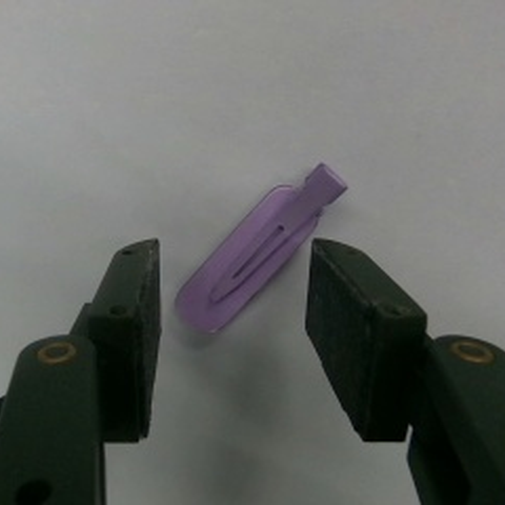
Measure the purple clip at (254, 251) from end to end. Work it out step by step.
Physical span ~ 5.3 cm
Edges: (189, 323), (329, 169)
Span in pixels = sqrt((329 - 189)**2 + (323 - 169)**2) = 208 px
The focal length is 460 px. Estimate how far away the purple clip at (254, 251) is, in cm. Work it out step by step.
Distance = focal length * physical span / span in pixels = 460 * 5.3 / 208 = 11.7 cm
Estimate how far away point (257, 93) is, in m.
0.119
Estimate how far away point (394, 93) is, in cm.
11.6
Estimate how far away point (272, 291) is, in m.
0.123
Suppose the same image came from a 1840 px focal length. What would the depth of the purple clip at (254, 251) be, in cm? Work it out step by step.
Distance = focal length * physical span / span in pixels = 1840 * 5.3 / 208 = 46.9 cm
